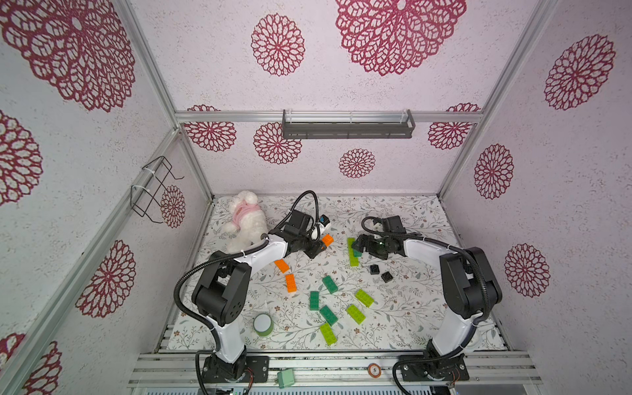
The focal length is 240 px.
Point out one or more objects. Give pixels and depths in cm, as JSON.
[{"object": "lime lego brick", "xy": [362, 296], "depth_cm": 89.1}, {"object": "green tape roll", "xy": [263, 323], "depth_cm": 80.4}, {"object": "orange lego brick", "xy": [292, 287], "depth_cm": 91.5}, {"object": "lime lego brick", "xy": [328, 334], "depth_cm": 80.8}, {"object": "black wire basket", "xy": [140, 198], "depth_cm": 73.6}, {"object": "green connector block", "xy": [286, 375], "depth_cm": 73.2}]
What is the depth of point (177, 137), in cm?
93.9
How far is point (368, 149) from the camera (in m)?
1.09
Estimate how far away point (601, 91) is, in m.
0.58
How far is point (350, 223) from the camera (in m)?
1.13
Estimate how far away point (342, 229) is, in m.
1.10
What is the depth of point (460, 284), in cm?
50.4
